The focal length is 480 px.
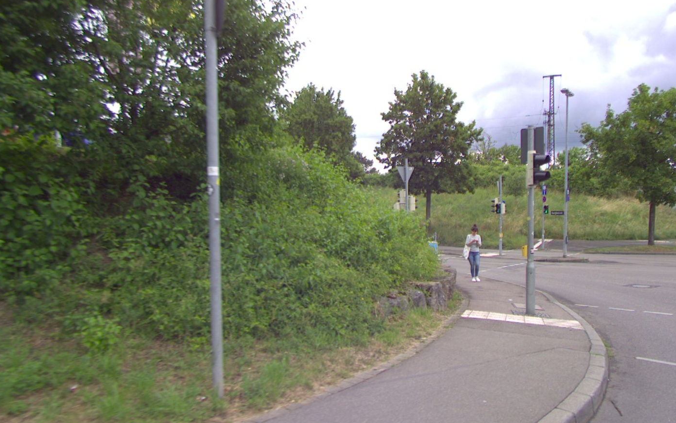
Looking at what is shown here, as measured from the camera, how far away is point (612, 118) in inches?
1126

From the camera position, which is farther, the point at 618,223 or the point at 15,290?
the point at 618,223

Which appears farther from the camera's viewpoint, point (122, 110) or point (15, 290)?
point (122, 110)

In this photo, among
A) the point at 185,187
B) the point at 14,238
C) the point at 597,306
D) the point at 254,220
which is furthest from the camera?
the point at 597,306

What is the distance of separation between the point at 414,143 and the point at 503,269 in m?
18.0

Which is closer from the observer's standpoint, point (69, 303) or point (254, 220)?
point (69, 303)

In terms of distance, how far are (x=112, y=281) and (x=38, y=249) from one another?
0.74m

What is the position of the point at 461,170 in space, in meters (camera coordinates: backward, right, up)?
(-34.96, 9.07, 2.86)

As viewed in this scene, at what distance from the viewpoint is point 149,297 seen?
484cm

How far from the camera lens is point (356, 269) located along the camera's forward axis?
6.84 m

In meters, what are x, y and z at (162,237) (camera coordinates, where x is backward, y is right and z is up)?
(-5.64, -2.04, -0.30)

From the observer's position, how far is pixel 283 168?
8.84 metres

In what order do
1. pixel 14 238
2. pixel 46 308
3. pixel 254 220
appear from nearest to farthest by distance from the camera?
pixel 46 308, pixel 14 238, pixel 254 220

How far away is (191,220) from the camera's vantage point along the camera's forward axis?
6131mm

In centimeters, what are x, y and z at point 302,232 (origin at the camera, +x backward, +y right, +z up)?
(-685, -50, -29)

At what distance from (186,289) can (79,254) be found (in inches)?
48.0

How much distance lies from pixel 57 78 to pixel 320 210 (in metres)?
4.61

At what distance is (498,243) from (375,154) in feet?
37.7

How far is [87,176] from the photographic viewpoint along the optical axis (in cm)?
661

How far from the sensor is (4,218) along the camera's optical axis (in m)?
4.81

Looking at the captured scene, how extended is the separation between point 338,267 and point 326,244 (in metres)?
0.57

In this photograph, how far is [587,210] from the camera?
42.4 metres

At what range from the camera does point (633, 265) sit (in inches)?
743
